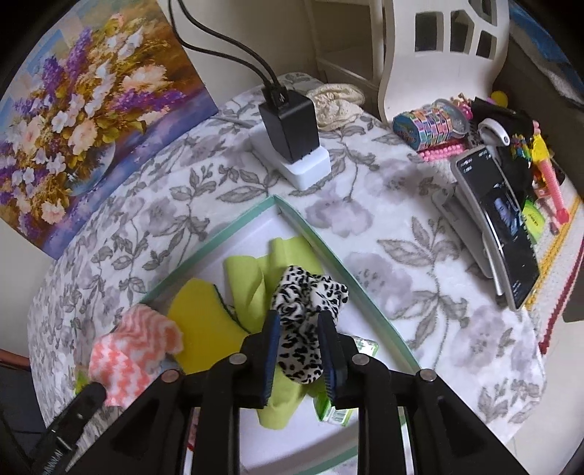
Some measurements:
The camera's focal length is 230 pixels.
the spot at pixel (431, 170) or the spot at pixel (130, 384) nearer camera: the spot at pixel (130, 384)
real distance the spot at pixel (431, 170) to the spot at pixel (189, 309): 11.5 inches
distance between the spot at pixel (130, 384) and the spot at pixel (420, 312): 10.6 inches
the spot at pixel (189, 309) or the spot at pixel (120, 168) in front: the spot at pixel (189, 309)
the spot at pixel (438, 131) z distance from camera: 8.4 inches
